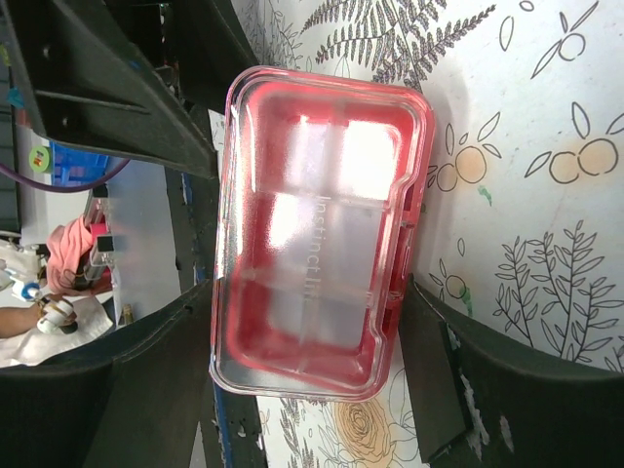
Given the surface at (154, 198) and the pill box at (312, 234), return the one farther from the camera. surface at (154, 198)
